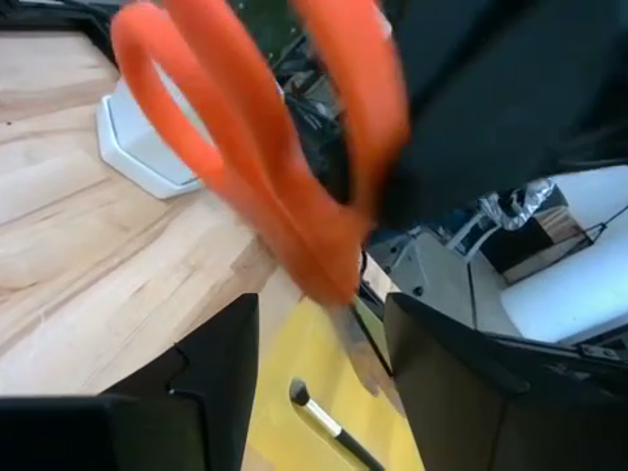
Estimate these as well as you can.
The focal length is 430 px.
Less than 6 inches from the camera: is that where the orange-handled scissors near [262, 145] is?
yes
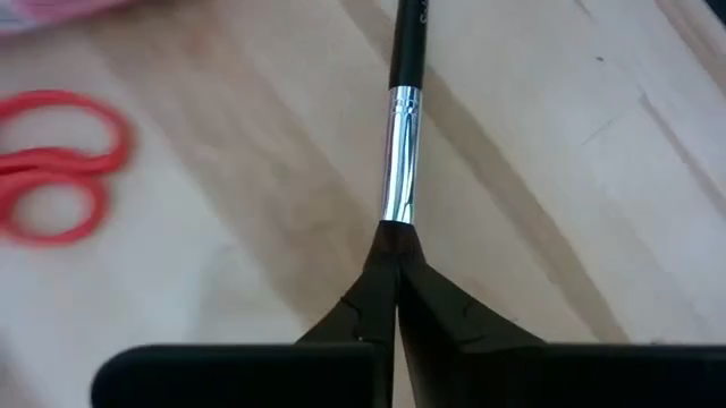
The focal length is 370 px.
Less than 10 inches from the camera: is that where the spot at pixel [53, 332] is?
yes
